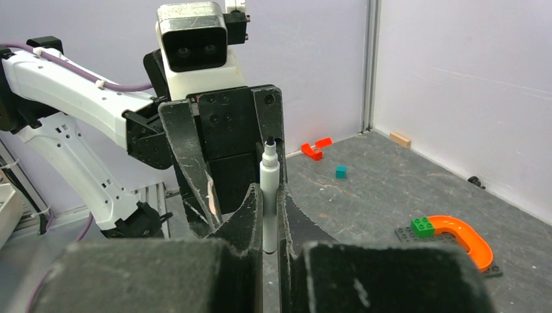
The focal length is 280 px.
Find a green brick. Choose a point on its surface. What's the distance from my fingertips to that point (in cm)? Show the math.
Where the fingertips would meet: pixel (271, 189), depth ≈ 15.0 cm
Green brick: pixel (422, 227), depth ≈ 53.8 cm
Forward = object depth - fingertip depth = 53.8 - 15.0 = 38.8 cm
Right of the fingertips ≈ 28.7 cm
Down from the fingertips ≈ 11.9 cm
Total distance = √(forward² + right² + down²) = √(38.8² + 28.7² + 11.9²) = 49.7 cm
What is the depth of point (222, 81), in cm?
21.2
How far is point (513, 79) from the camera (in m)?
0.565
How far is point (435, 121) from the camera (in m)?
0.761
